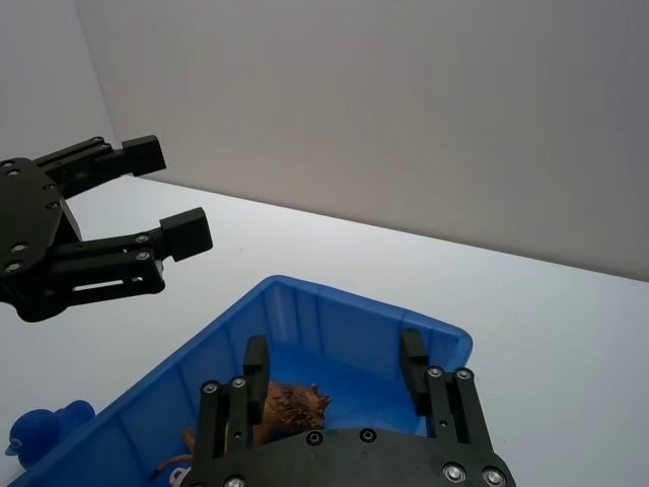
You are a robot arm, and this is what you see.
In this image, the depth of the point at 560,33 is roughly 37.2 centimetres.
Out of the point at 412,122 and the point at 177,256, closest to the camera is the point at 177,256.
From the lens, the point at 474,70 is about 42.2 centimetres away.
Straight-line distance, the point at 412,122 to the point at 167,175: 48.4 centimetres.
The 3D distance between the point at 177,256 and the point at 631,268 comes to 47.4 centimetres.
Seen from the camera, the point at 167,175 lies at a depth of 74.8 centimetres.
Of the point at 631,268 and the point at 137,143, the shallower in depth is the point at 137,143.
